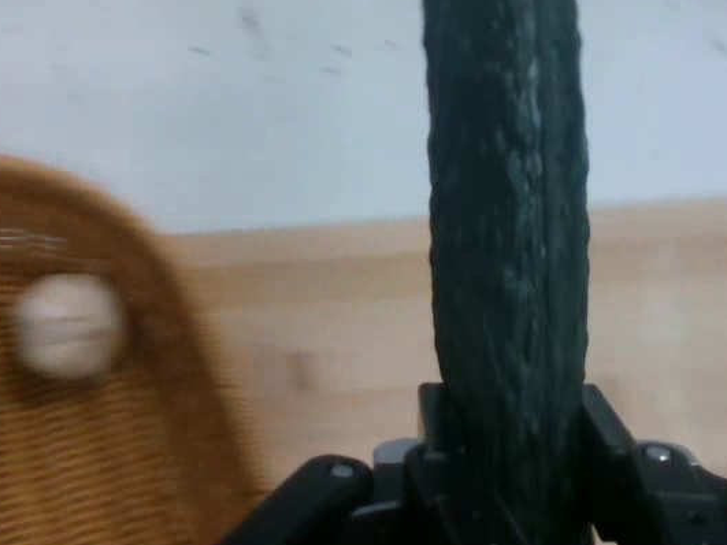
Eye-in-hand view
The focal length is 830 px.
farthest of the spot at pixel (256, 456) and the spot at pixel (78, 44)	the spot at pixel (78, 44)
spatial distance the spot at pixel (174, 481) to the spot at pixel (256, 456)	57 millimeters
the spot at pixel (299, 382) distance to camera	413 millimeters
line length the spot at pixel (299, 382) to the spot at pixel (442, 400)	262 millimeters
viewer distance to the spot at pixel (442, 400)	158 millimeters
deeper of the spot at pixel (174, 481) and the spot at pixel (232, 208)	the spot at pixel (232, 208)
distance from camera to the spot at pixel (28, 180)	364 millimeters
